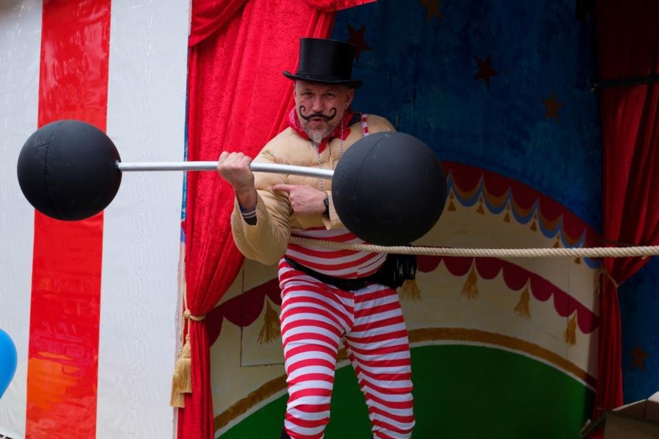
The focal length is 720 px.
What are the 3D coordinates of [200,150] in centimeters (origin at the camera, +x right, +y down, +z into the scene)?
(-53, -28, 295)

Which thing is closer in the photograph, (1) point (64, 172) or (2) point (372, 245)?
(1) point (64, 172)

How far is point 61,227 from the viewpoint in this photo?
140 inches

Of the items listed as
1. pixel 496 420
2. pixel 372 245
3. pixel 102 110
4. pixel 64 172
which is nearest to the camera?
pixel 64 172

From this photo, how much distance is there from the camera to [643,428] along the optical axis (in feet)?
11.3

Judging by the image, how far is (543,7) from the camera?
4.39 m

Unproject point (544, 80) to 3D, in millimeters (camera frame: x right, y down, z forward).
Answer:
(1321, -856, 4430)

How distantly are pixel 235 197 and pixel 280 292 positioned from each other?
1048 millimetres

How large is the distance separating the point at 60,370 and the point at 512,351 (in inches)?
99.2

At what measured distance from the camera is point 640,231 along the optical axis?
450 cm

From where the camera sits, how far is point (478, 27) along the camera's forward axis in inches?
158

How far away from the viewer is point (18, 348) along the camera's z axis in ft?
12.7

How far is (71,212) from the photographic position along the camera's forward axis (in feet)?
6.17

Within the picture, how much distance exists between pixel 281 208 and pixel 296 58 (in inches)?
23.3

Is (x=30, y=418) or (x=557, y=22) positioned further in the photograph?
(x=557, y=22)

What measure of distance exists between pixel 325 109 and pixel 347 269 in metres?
0.58

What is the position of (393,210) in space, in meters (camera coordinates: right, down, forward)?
(0.13, -0.02, 1.47)

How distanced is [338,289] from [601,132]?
291cm

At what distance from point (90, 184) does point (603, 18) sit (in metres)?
3.78

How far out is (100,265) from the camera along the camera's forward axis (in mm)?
3352

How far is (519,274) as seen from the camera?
430 cm

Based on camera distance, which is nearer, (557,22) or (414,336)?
(414,336)

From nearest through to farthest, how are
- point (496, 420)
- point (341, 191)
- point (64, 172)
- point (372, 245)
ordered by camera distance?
point (341, 191) < point (64, 172) < point (372, 245) < point (496, 420)
